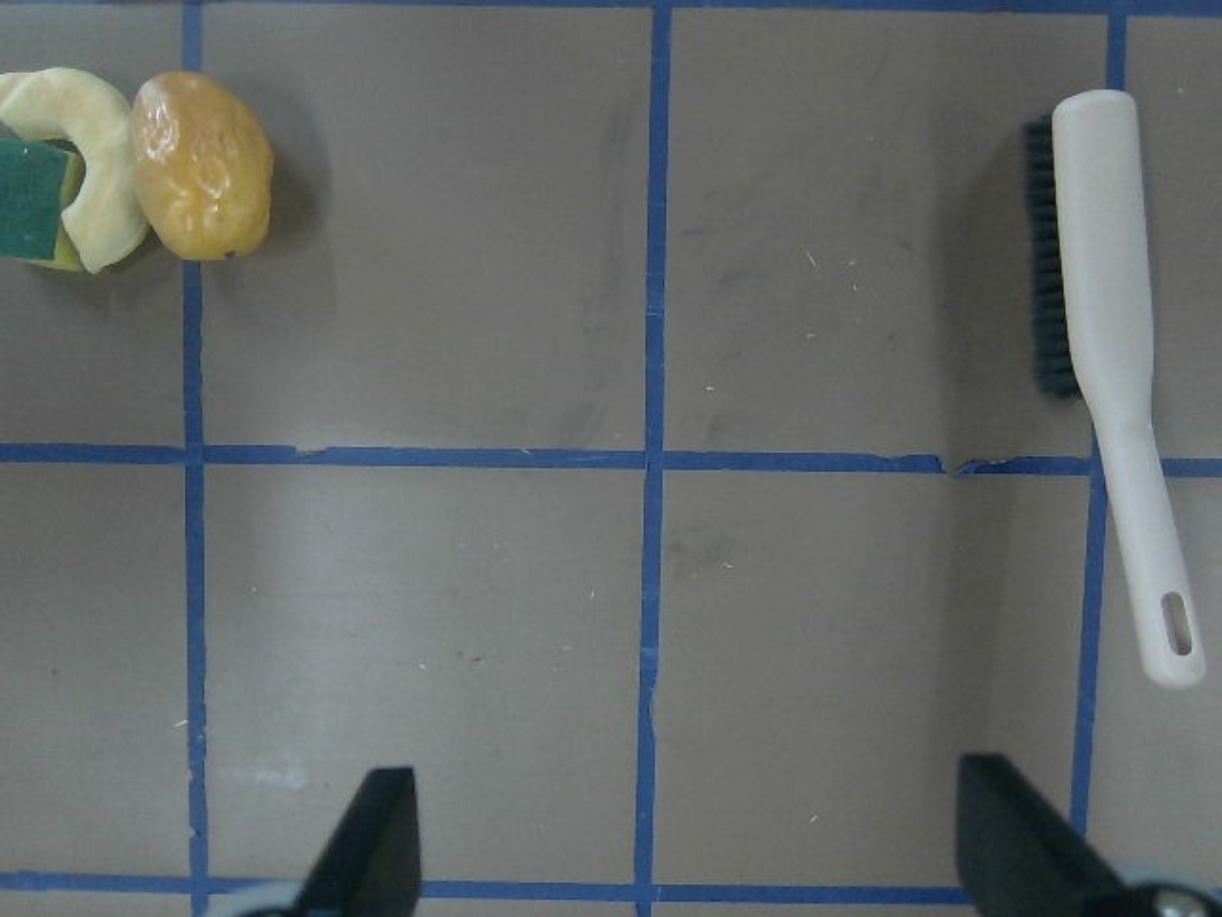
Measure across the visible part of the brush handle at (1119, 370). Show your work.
Real size ≈ 26.7 cm
Edges: (1086, 94), (1158, 682)
Size in pixels = √((1158 - 1086)² + (682 - 94)²) = 592 px
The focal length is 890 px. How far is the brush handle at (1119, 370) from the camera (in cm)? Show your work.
Depth = focal length × real size / size in pixels = 890 × 26.7 / 592 = 40.1 cm
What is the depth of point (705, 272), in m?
0.462
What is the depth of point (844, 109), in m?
0.455
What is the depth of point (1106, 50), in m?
0.452
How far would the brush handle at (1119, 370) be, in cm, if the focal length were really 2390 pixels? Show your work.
Depth = focal length × real size / size in pixels = 2390 × 26.7 / 592 = 107.8 cm
